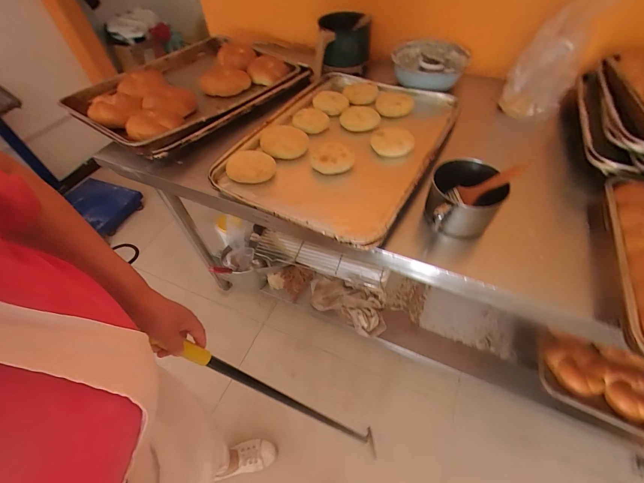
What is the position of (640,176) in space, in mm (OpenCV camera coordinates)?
(601, -123, 570)

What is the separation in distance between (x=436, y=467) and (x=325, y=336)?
553 mm

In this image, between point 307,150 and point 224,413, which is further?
point 224,413

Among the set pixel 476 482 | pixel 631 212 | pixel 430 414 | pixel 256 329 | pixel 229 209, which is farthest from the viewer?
pixel 256 329

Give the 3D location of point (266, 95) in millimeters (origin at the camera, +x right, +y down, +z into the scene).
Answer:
(-171, -451, 931)

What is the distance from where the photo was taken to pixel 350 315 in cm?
107.5

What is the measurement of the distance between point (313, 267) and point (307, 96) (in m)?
0.635

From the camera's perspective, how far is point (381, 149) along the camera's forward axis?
27.57 inches

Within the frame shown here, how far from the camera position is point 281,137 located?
0.718 meters

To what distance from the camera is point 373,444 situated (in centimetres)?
100.9

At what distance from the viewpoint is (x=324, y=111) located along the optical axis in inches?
34.03

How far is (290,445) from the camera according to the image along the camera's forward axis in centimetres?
103.6

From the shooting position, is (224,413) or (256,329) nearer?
(224,413)

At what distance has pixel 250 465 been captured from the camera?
997 mm

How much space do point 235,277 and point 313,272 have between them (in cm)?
32.2

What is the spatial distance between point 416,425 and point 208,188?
101.1cm

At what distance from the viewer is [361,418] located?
3.484 ft

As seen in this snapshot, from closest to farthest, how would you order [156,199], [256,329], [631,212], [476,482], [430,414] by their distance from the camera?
[631,212]
[476,482]
[430,414]
[256,329]
[156,199]

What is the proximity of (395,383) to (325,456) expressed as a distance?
1.127 feet

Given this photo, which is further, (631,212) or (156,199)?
(156,199)

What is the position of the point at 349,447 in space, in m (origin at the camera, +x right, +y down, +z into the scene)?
(0.094, 0.694, 1.016)

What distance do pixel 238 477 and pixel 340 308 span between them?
640 millimetres

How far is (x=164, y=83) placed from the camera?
0.891m
